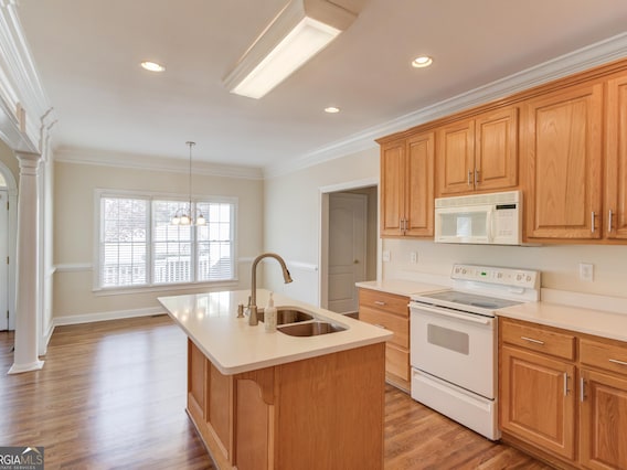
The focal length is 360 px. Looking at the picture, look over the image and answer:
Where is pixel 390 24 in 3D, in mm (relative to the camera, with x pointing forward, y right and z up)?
(2104, 456, 1243)

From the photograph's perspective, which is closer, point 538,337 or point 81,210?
point 538,337

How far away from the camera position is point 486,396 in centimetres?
247

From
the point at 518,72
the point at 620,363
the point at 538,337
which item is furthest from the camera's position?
the point at 518,72

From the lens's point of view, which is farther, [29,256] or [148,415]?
[29,256]

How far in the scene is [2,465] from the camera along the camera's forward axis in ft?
7.39

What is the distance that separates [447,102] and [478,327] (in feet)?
6.68

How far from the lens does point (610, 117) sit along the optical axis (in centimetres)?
206

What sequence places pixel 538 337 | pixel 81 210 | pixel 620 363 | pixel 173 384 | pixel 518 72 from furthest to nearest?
pixel 81 210 → pixel 173 384 → pixel 518 72 → pixel 538 337 → pixel 620 363

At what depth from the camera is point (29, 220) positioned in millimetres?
3715

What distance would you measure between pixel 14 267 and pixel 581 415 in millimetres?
6770

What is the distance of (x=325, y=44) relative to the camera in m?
2.04

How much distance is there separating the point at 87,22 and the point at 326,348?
2.33 metres

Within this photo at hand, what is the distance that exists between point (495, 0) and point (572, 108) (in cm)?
90

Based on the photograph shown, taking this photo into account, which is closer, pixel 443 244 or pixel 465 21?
pixel 465 21

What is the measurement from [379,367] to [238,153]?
4.54 metres

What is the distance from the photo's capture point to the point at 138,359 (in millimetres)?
4101

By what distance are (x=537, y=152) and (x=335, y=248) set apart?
3.84m

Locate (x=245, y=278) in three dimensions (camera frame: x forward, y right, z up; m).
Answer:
(6.98, -1.30, -0.84)

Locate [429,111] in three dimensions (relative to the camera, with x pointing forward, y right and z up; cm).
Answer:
(347, 115, 121)

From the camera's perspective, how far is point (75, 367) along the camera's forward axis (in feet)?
12.6

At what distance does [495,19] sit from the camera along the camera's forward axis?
2030 millimetres

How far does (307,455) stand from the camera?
5.61ft
